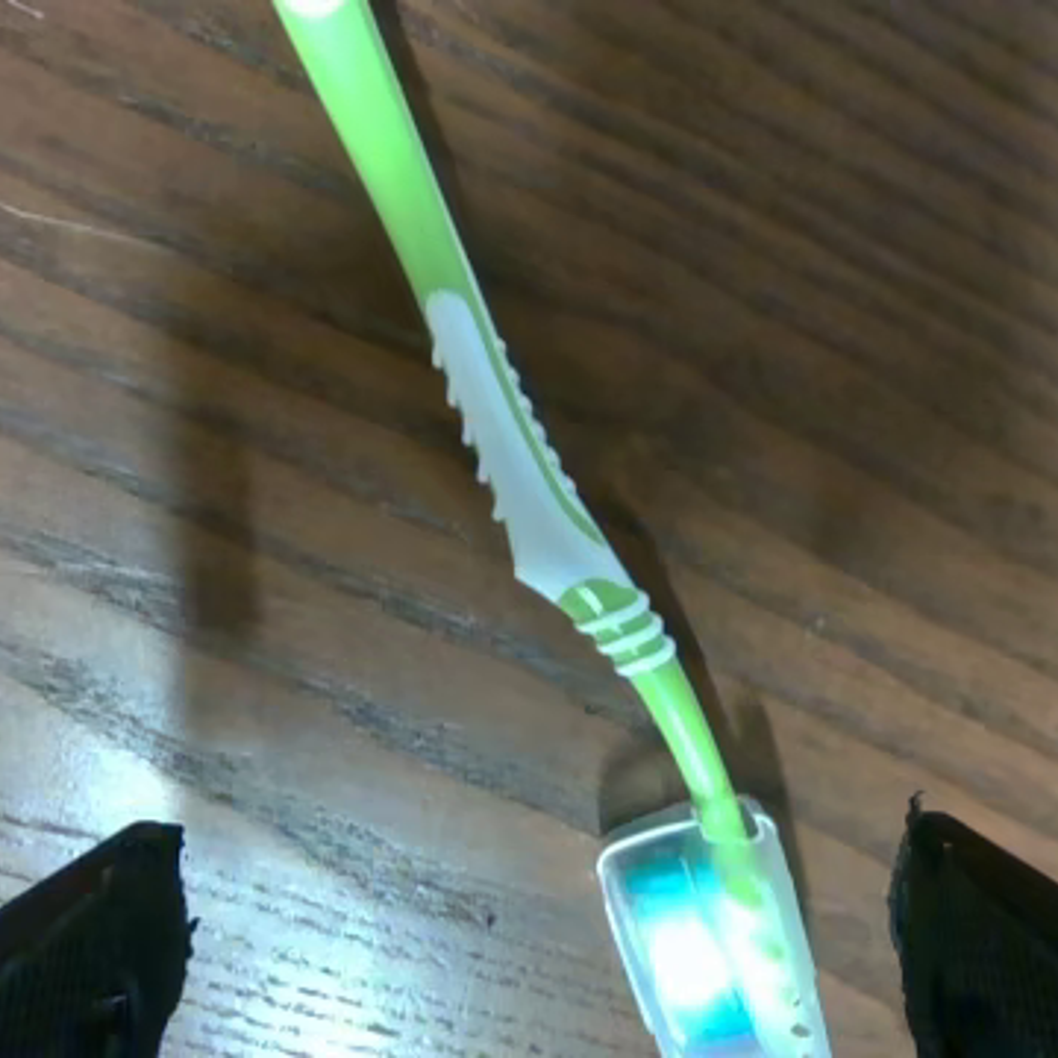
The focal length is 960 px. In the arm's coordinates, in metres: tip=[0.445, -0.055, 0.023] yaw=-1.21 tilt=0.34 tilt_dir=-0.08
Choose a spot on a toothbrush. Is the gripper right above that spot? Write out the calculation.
Toothbrush: at (568, 568)
Going straight down, the gripper lands at: (480, 752)
Offset right in the image ≈ 0.011 m
Offset up in the image ≈ 0.026 m
Image right, in the arm's axes = (cos(yaw), sin(yaw)) = (cos(-1.21), sin(-1.21)) = (0.353, -0.936)
Image up, in the arm's axes = (-sin(yaw), cos(yaw)) = (0.936, 0.353)
Move = offset right × image right + offset up × image up = 0.011 × (0.353, -0.936) + 0.026 × (0.936, 0.353) = (0.028, -0.001) m
New position = tip + move = (0.445, -0.055) + (0.028, -0.001) = (0.473, -0.056) m
Length of the move = √(0.028² + (-0.001)²) = 0.028 m
Lined up (within 0.02 m)? 0.028 ≥ 0.02, so no
